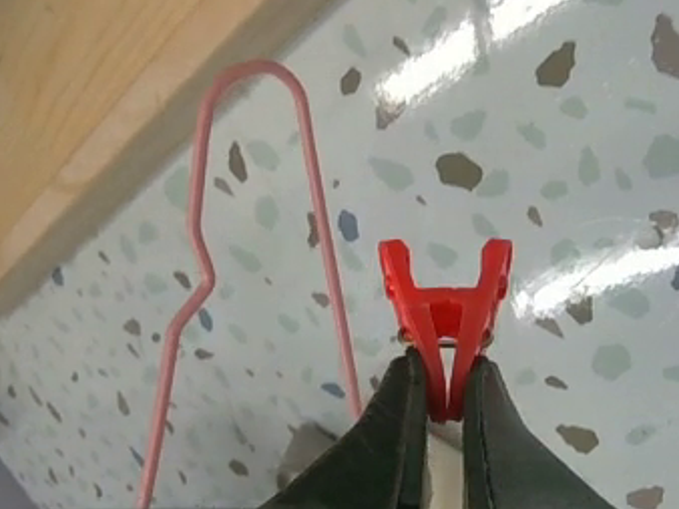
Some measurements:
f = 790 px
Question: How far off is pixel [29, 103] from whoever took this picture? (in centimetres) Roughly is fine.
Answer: 48 cm

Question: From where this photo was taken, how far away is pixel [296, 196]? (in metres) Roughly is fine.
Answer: 0.38 m

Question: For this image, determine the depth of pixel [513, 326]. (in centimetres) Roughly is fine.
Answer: 33 cm

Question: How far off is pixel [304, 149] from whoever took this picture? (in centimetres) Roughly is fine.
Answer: 36 cm

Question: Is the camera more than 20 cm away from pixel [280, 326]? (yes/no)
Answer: yes

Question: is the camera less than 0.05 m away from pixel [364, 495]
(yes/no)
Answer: no

